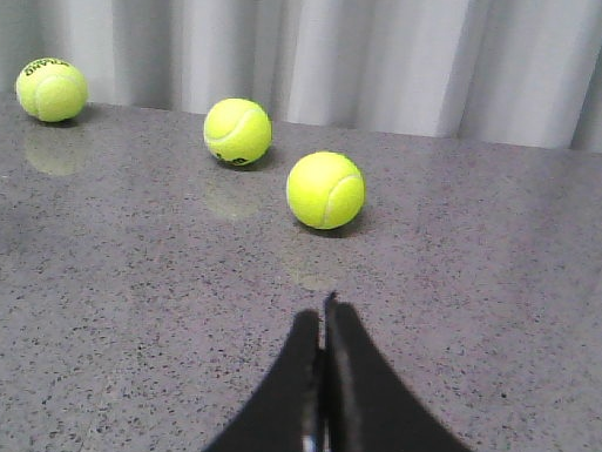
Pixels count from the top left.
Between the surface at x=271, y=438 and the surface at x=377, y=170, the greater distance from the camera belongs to the surface at x=377, y=170.
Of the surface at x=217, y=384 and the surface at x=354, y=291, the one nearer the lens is the surface at x=217, y=384.
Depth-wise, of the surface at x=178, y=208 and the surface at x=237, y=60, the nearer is the surface at x=178, y=208.
